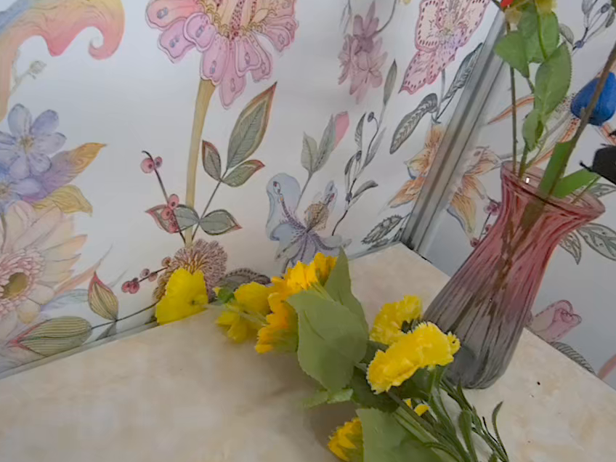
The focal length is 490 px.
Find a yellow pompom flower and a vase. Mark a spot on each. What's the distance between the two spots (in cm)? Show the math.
Yellow pompom flower: at (428, 346), depth: about 34.6 cm
Vase: at (481, 307), depth: about 50.8 cm
Offset in the image plane: about 10.4 cm
Depth offset = 50.8 - 34.6 = 16.2 cm
Total distance = sqrt(offset in the image plane^2 + depth offset^2) = sqrt(10.4^2 + 16.2^2) = 19.3 cm
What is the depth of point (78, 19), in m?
0.313
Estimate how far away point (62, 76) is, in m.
0.324
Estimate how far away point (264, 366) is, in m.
0.479
